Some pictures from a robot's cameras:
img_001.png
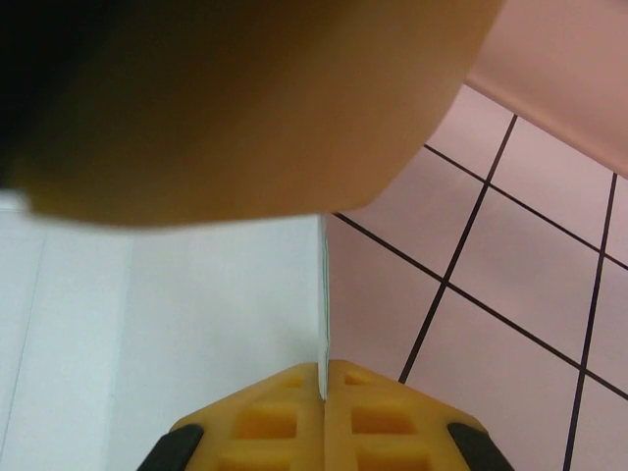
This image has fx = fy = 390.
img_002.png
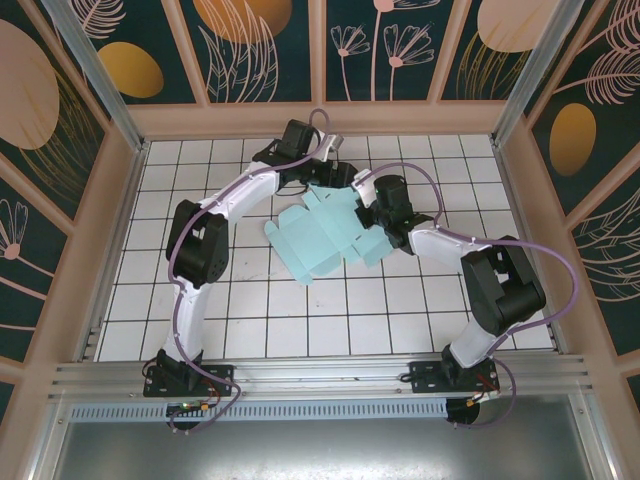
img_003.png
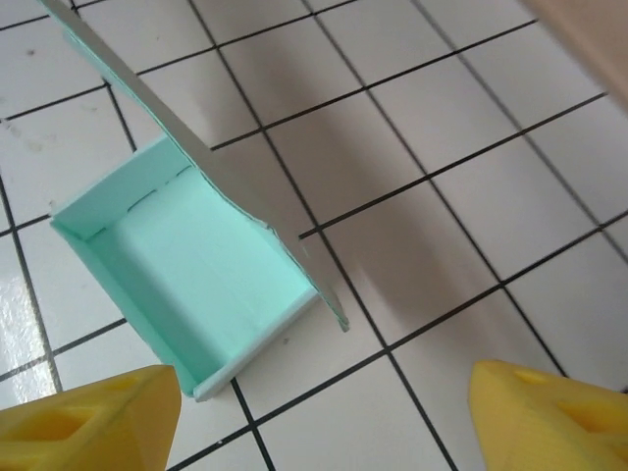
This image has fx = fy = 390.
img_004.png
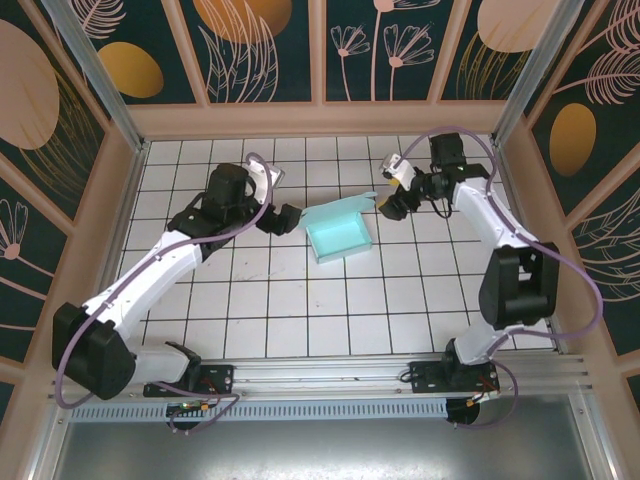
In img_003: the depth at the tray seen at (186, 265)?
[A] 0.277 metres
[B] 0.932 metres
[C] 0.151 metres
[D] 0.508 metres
A
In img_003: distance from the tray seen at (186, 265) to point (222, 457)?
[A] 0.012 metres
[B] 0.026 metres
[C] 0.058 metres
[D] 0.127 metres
D
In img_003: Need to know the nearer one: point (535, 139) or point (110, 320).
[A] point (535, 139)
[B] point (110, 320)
B
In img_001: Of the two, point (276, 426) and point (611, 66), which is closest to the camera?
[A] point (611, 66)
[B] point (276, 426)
B
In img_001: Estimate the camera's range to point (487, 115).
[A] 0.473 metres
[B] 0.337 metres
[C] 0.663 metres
B
